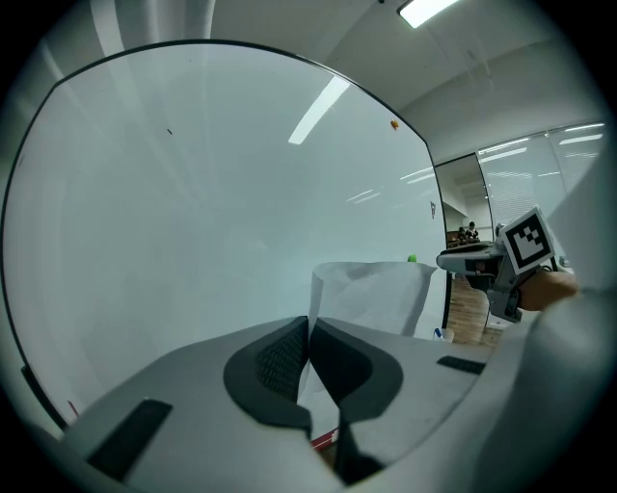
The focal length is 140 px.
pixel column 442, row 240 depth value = 0.42 meters
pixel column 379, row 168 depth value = 0.24 meters
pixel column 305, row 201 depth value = 0.17 meters
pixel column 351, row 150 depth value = 0.21 meters
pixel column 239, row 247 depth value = 0.13 meters
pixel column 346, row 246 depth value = 0.19 meters
